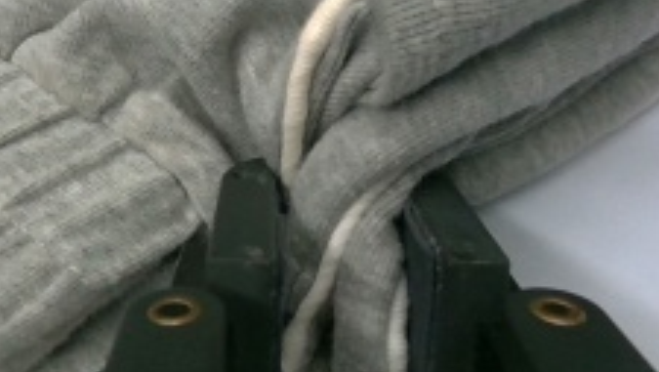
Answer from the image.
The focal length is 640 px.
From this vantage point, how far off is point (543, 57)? It's roughly 3.1 inches from the lens.
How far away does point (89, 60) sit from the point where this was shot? Approximately 3.7 inches.
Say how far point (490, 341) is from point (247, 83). approx 1.7 inches
